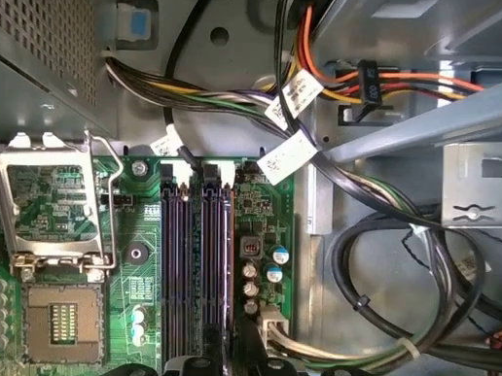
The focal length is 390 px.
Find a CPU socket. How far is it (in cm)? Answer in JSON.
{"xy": [62, 326], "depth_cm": 19.8}
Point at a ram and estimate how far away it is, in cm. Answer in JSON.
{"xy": [227, 299], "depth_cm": 17.2}
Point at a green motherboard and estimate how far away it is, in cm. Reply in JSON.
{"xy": [135, 272], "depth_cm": 19.8}
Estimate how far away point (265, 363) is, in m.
0.119
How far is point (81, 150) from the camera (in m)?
0.170
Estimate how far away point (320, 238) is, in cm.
20.9
